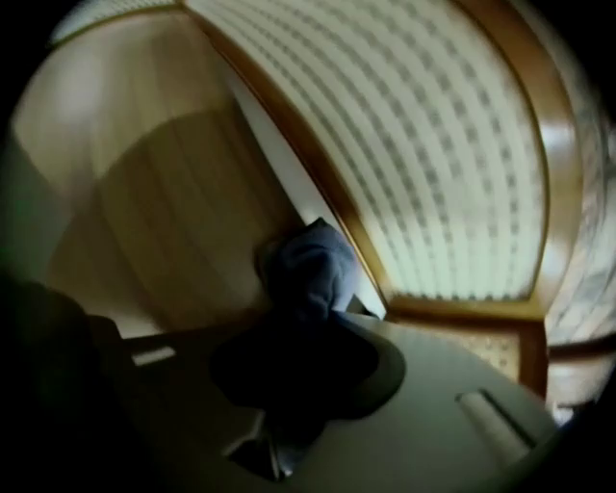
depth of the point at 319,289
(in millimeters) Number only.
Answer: 101
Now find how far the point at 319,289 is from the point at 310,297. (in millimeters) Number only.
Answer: 8
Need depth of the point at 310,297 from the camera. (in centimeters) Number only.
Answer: 9.8
